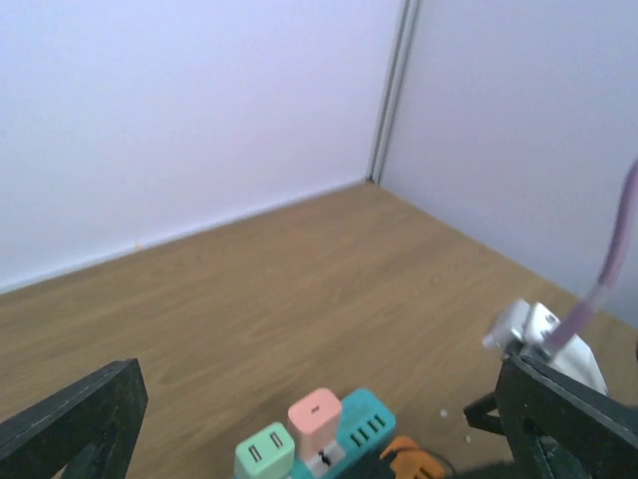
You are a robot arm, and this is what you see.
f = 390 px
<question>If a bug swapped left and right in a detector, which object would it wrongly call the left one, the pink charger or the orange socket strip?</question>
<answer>The orange socket strip.</answer>
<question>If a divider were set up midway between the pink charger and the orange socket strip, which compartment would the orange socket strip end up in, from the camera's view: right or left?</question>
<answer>Right.</answer>
